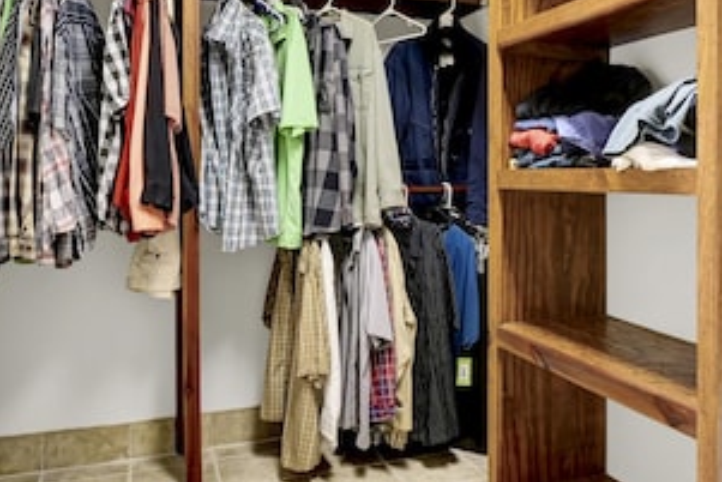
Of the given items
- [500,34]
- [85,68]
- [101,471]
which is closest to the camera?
[500,34]

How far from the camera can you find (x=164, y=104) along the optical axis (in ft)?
8.03

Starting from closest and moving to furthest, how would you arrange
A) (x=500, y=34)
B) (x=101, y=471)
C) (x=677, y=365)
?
1. (x=677, y=365)
2. (x=500, y=34)
3. (x=101, y=471)

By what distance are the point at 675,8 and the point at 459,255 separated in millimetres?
1416

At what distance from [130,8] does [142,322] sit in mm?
1230

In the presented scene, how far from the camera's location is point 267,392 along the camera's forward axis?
2804 mm

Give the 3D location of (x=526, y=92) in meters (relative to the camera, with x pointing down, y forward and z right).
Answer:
(-0.43, 2.06, 0.48)

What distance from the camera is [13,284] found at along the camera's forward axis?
2.99 meters

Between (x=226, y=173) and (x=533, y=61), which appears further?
(x=226, y=173)

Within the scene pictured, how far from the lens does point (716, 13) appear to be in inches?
46.2

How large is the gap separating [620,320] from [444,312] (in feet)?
2.63

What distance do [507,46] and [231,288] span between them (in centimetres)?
168

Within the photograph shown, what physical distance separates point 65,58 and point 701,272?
1.99 metres

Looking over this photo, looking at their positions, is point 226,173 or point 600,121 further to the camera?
point 226,173

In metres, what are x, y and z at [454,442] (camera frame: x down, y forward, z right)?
(0.80, 2.99, 0.39)

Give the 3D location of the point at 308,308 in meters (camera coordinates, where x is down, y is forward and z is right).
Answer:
(0.22, 2.63, -0.16)

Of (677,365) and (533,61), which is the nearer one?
(677,365)

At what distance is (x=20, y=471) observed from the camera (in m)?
3.02

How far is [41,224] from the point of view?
7.86ft

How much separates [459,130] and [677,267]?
122cm

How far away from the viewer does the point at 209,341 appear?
3.18 metres

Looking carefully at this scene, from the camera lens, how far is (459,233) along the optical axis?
284 cm

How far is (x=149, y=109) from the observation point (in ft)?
7.97
